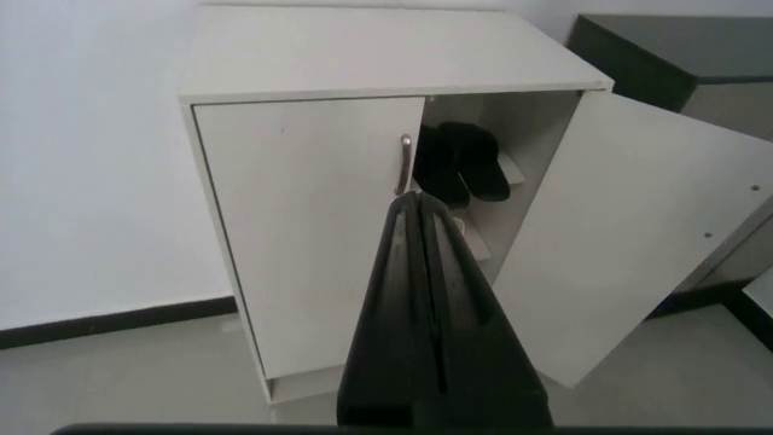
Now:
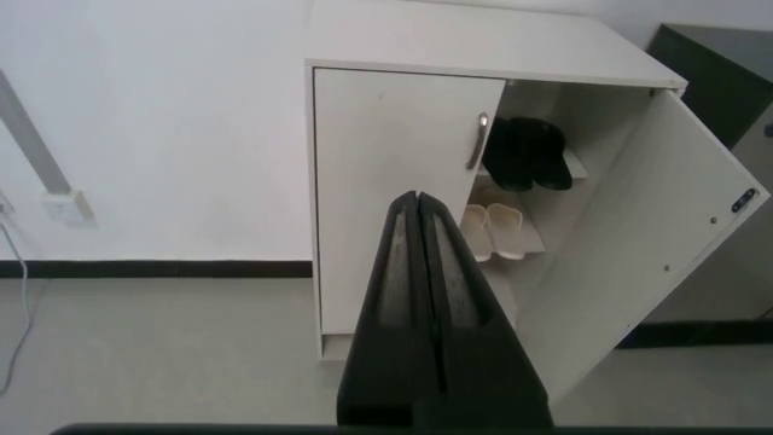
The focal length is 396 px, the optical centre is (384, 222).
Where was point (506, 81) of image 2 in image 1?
[426, 98]
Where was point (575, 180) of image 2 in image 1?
[512, 186]
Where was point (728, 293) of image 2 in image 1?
hidden
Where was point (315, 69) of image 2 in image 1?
[195, 107]
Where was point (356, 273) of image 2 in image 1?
[292, 314]
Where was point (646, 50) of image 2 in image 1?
[568, 43]
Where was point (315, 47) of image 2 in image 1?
[194, 78]
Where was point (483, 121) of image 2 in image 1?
[407, 141]
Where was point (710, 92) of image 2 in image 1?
[633, 85]
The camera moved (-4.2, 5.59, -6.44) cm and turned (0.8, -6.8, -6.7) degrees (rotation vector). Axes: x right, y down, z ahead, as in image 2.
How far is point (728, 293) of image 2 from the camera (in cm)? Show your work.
Match in image 1: hidden, so can't triangulate
Estimated depth ≈ 102.6 cm
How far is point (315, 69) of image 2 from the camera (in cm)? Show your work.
Match in image 1: (195, 107)
Lens distortion: small
Corrected for the turn = (195, 107) rotated by (-0.8, 6.8, 6.7) degrees = (264, 100)
Parallax in x = 264 − 315 = -51 px
Pixels from centre = 264 − 384 = -120 px
Depth = (focal length × move right − pixels from centre × move ahead) ÷ parallax = (396 × (-4.2) − (-120) × (-6.44)) ÷ (-51) = (-1663.2 − 772.8) ÷ (-51) = -2436 ÷ (-51) = 47.8 cm
